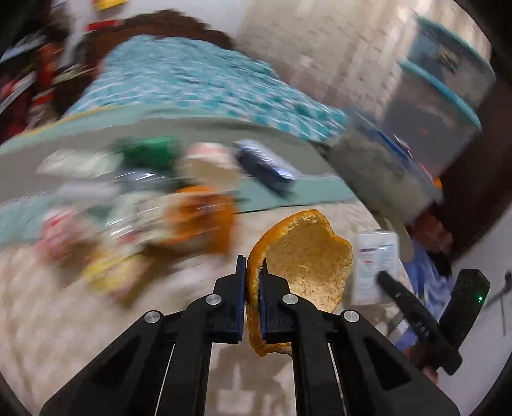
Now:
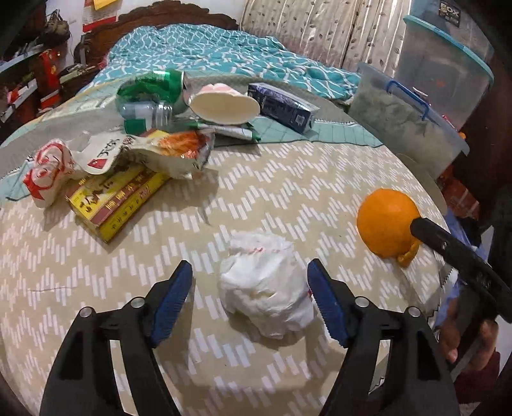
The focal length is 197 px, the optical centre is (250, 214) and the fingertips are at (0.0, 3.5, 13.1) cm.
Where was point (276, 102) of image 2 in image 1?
[260, 166]
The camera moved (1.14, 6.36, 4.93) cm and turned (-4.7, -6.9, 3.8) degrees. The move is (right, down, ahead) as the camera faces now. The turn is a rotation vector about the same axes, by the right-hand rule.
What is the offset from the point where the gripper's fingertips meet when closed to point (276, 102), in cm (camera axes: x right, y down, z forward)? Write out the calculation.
Same point in image 1: (260, 166)
Lens distortion: too large to triangulate
Estimated depth ≈ 27.3 cm
Right of the camera ≈ 4.0 cm
Down from the camera ≈ -17.8 cm
Offset = (right, down, depth) − fingertips = (4.0, -17.8, 27.3) − (0.0, 3.5, 13.1) = (4.0, -21.3, 14.2) cm
Between the fingers? no
